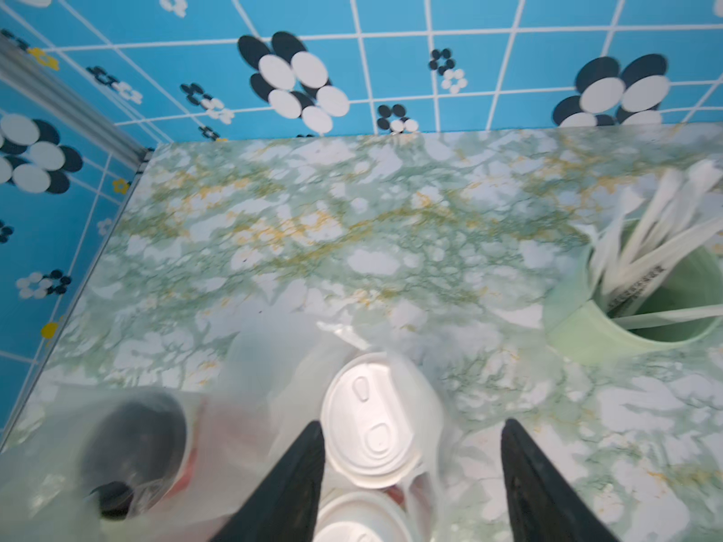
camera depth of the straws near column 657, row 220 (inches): 8.7
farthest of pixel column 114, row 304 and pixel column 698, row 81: pixel column 114, row 304
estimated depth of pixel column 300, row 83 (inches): 20.2
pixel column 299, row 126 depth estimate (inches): 23.5
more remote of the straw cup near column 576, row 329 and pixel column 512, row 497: straw cup near column 576, row 329
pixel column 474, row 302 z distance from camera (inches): 15.9
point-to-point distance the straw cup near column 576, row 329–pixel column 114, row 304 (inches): 27.8
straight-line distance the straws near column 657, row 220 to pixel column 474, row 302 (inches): 8.6
